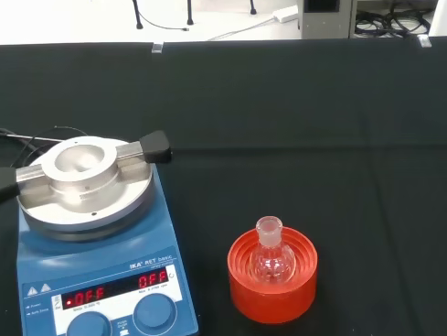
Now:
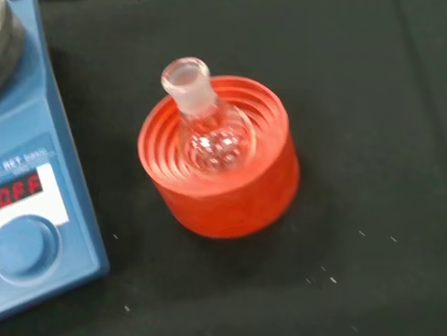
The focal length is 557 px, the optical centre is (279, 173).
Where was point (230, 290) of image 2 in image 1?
out of view
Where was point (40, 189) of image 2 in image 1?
[166, 279]
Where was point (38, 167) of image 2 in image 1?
[166, 266]
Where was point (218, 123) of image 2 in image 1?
[277, 253]
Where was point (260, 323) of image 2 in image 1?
out of view
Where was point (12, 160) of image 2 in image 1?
[150, 260]
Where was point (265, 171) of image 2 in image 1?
[303, 285]
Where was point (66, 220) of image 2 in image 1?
[180, 299]
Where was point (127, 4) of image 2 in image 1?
[203, 167]
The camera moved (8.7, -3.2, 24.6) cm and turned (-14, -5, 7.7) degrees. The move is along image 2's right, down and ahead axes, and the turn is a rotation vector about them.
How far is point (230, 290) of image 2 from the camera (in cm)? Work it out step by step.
Same point in image 1: out of view, so can't triangulate
Depth ≈ 33.4 cm
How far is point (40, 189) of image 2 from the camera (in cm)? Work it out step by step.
Same point in image 1: (166, 279)
Lens distortion: small
With the camera's turn undone = (166, 279) rotated by (14, 5, -7.7) degrees = (223, 152)
Parallax in x = 223 − 40 = 183 px
Pixels from centre = 223 − 279 = -56 px
Depth = (focal length × move right − pixels from centre × move ahead) ÷ parallax = (557 × 8.7 − (-56) × 24.6) ÷ 183 = (4845.9 − (-1377.6)) ÷ 183 = 6223.5 ÷ 183 = 34.0 cm
